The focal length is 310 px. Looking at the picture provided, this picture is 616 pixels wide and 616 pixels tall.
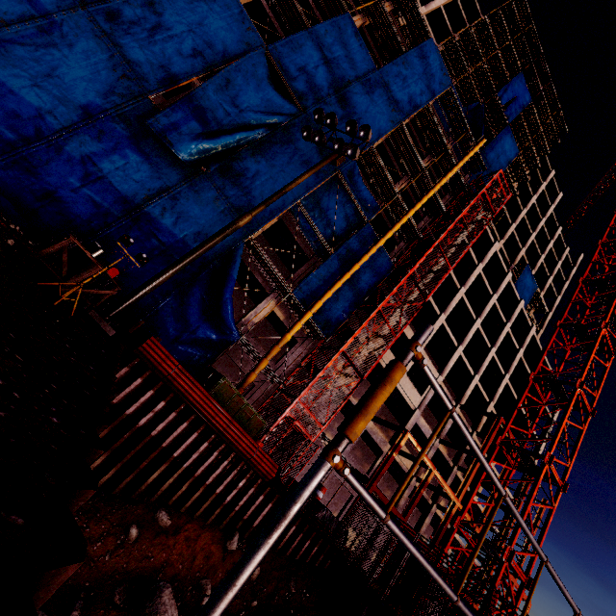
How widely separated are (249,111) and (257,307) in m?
11.2

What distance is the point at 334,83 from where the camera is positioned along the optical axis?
20.5 metres

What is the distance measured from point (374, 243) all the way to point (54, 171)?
17.6m

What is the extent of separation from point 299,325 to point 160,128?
39.7 ft

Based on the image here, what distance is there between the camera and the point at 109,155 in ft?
46.1

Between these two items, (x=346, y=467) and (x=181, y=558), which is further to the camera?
(x=181, y=558)

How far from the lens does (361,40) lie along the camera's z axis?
71.4ft

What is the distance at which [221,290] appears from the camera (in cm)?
1608

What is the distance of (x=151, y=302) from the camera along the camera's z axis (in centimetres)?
1480

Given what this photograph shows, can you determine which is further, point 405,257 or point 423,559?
point 405,257

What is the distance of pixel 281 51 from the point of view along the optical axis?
1856cm

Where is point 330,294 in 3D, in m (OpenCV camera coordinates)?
(1.42, -0.88, 19.34)

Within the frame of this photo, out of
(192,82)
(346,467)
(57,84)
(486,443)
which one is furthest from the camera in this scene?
(486,443)

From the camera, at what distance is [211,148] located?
16.1m

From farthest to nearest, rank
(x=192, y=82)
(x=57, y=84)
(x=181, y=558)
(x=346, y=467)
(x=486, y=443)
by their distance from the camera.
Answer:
(x=486, y=443) → (x=192, y=82) → (x=57, y=84) → (x=181, y=558) → (x=346, y=467)

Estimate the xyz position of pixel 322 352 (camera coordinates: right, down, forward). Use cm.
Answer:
(105, 314, 2161)

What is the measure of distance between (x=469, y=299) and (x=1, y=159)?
1530 inches

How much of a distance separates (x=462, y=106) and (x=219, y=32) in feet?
108

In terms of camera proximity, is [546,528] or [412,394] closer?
[546,528]

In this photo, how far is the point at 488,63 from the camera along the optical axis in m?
42.5

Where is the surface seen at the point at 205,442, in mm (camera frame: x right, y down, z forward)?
(-3362, 4404, 10102)

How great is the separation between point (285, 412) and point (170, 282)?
30.0 feet

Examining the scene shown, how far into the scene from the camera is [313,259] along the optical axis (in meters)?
21.5
